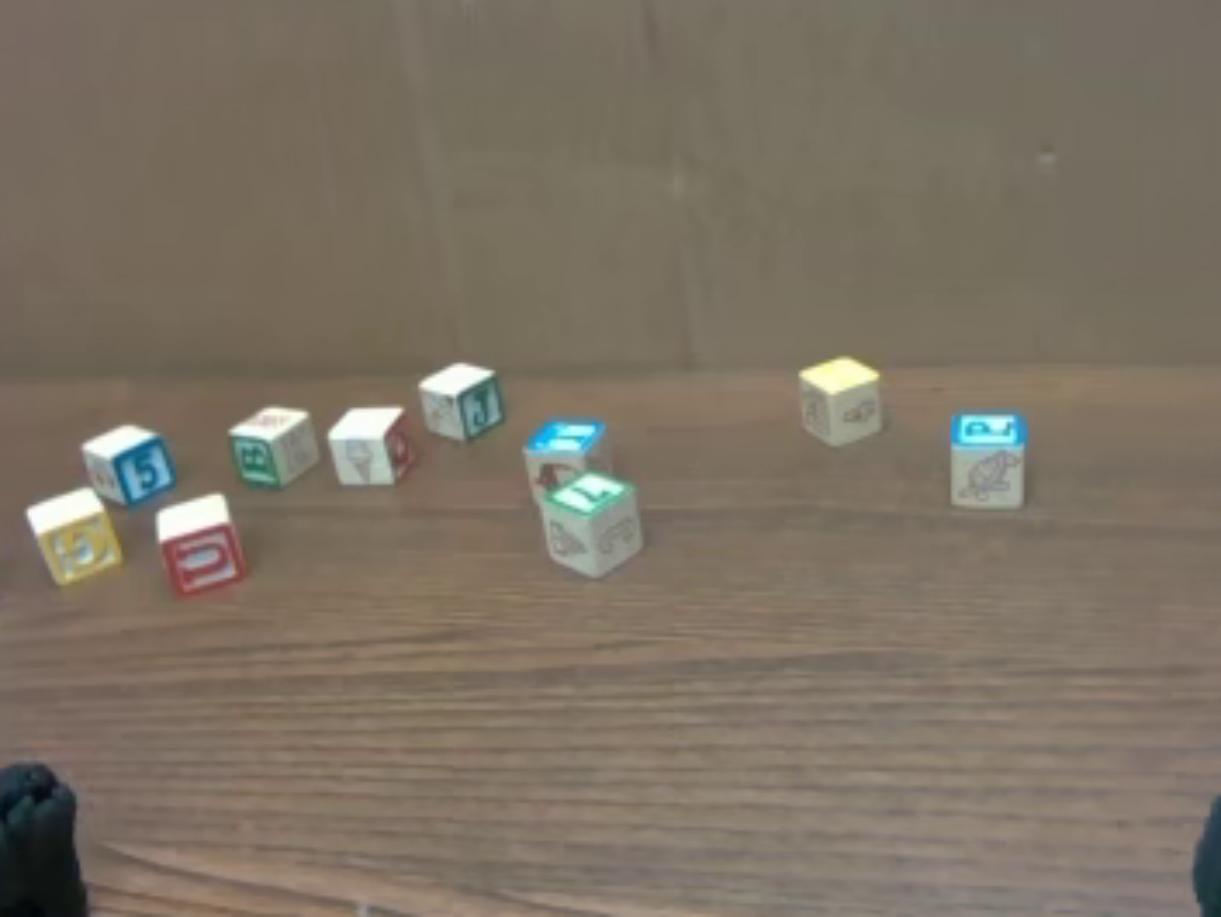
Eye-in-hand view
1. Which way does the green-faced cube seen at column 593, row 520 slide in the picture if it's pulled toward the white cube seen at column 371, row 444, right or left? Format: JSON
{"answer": "left"}
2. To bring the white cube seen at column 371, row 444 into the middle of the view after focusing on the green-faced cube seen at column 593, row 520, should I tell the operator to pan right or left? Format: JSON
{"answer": "left"}
